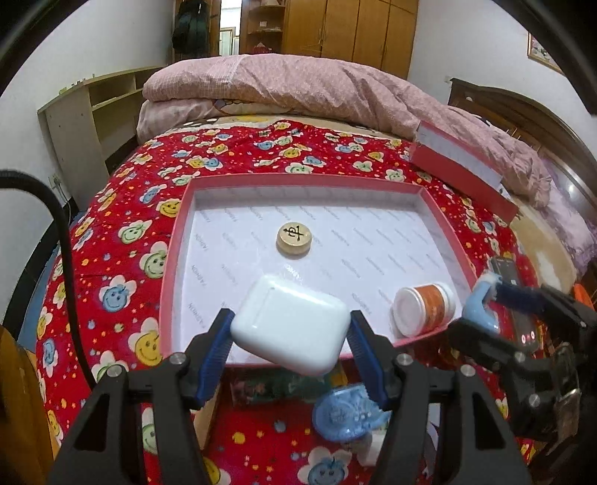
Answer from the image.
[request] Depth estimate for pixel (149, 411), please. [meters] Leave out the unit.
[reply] 0.115
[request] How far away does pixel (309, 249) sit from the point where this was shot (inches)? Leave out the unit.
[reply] 8.3
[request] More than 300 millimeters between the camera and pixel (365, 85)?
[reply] yes
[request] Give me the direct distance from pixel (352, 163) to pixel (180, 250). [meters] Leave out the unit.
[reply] 0.311
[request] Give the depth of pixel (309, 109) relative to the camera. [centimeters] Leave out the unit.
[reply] 58.9
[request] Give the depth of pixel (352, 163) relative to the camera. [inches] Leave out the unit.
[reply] 14.2
